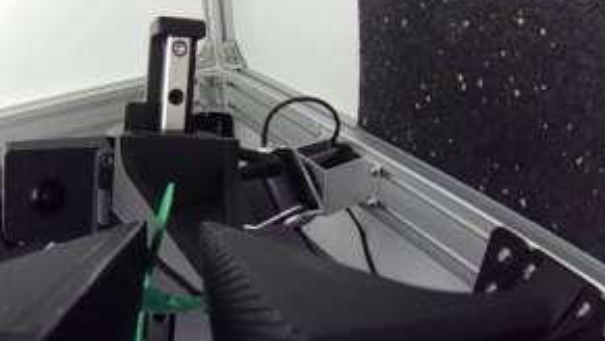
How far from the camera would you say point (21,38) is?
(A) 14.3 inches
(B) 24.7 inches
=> B
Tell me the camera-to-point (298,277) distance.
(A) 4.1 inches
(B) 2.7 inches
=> B
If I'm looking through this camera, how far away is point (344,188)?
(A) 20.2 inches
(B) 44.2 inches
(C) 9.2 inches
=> A
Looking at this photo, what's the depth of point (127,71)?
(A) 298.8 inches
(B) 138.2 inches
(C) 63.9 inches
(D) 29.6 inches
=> D
